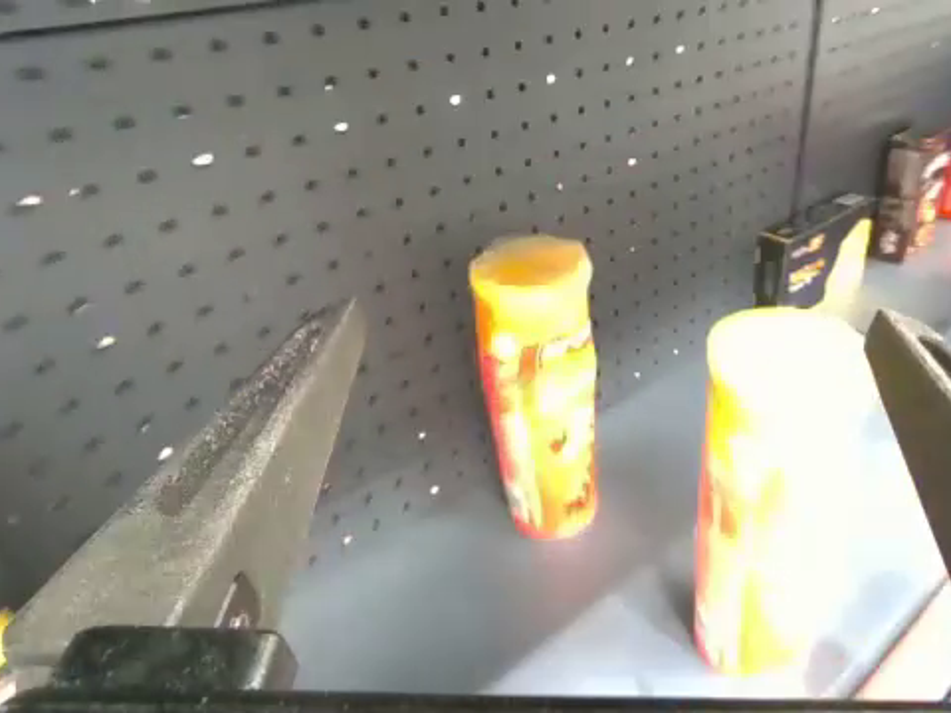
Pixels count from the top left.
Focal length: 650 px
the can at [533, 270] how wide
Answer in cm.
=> 7.2 cm.
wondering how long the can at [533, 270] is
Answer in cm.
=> 21.6 cm.
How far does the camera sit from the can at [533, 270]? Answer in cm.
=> 38.0 cm.
